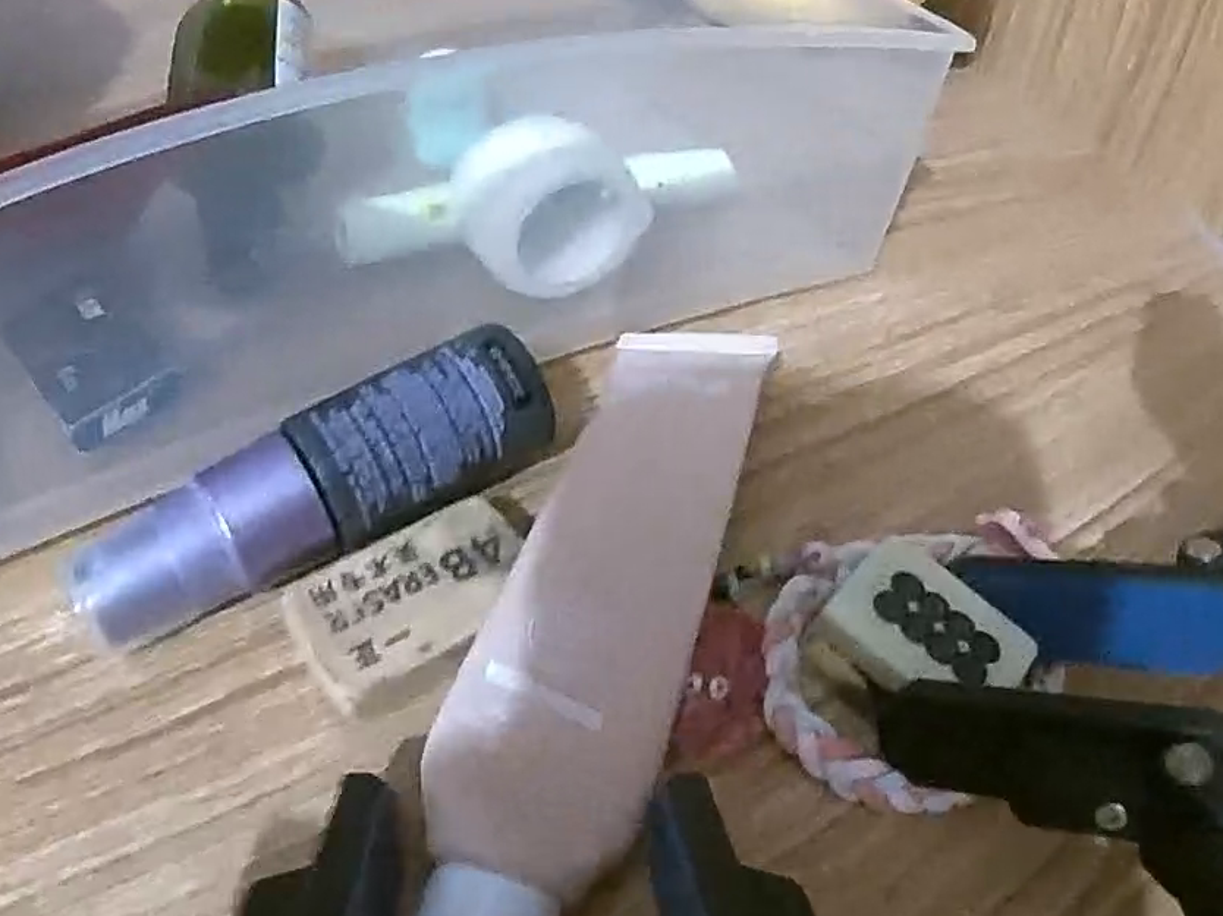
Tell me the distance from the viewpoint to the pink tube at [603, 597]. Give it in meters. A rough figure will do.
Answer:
I'd estimate 0.14 meters.
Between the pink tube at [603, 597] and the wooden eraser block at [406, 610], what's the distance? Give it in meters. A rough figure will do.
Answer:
My estimate is 0.03 meters.
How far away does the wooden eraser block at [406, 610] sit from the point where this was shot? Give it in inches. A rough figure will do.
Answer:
About 5 inches from the camera.
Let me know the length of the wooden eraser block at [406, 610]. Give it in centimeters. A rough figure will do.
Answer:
I make the wooden eraser block at [406, 610] about 4 centimeters.
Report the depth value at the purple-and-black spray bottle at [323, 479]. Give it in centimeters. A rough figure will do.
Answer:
Roughly 14 centimeters from the viewpoint.
